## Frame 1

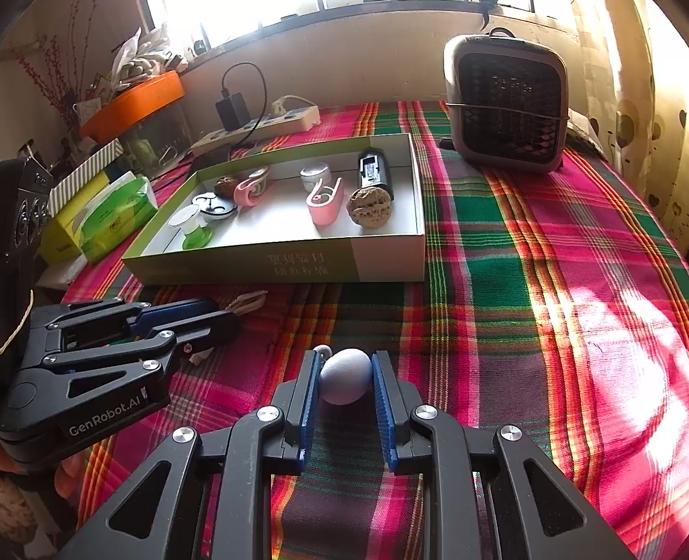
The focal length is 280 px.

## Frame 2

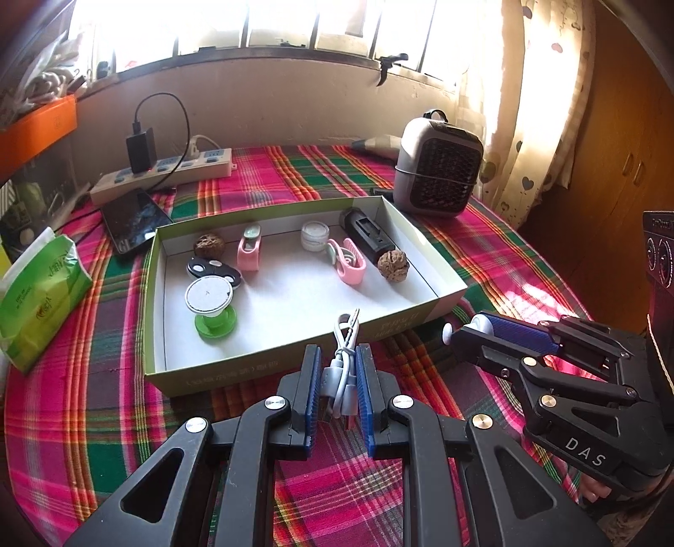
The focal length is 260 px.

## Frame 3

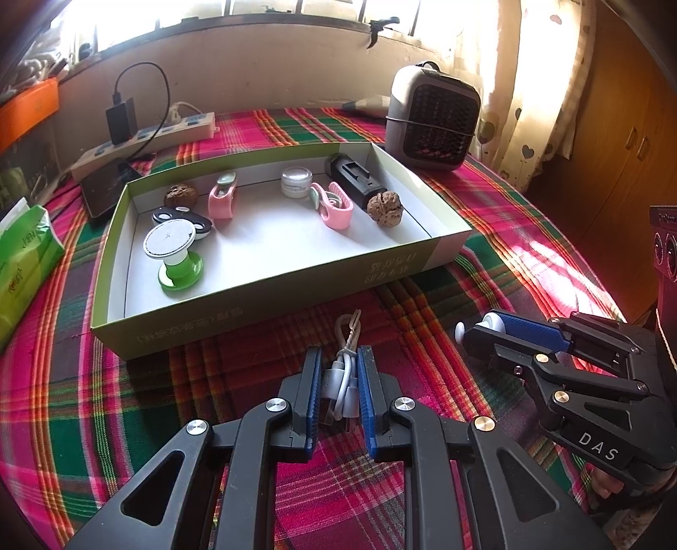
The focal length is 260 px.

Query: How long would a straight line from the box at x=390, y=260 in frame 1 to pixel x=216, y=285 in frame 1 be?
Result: 12.5 cm
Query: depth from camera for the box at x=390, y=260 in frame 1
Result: 14.8 cm
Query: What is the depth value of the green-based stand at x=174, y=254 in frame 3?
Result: 11.9 cm
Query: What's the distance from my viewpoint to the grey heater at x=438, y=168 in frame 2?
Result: 28.0 cm
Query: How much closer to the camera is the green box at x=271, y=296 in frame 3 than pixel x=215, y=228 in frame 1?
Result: 11.8 cm
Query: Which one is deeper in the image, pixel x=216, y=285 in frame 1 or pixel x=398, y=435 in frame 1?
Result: pixel x=216, y=285 in frame 1
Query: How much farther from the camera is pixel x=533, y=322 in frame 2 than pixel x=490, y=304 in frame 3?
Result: 6.0 cm
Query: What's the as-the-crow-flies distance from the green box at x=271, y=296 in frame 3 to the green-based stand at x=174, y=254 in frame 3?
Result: 6.0 cm
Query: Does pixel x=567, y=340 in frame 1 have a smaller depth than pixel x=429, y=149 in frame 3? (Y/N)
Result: Y
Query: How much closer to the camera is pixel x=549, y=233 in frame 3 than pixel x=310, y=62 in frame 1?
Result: 16.4 cm
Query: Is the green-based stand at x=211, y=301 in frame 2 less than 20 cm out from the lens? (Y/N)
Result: Y
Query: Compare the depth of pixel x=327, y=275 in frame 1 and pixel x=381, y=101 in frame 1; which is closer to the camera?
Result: pixel x=327, y=275 in frame 1
